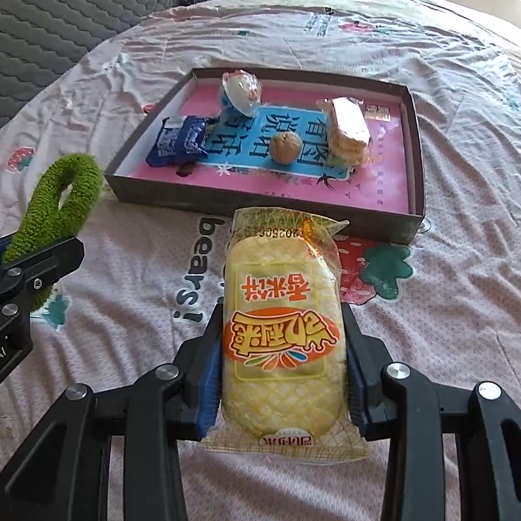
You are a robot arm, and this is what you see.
**Question:** Using a depth slice that isolates whichever of the yellow snack pack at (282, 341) and the blue snack packet at (180, 139) is nearer, would the slice contain the blue snack packet at (180, 139)?
**Answer:** no

**Question:** If the arm is centered on the yellow snack pack and needs to be centered on the blue snack packet at (180, 139), does it move left or right in the camera view?
**Answer:** left

**Question:** Which edge should a side-to-side scan start from, left or right, if the walnut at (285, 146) is meant to come ahead of the blue snack packet at (180, 139)?
**Answer:** right

**Question:** Which fits the blank to make this true, farther from or closer to: 'the yellow snack pack is ___ the camera than the walnut'?
**Answer:** closer to

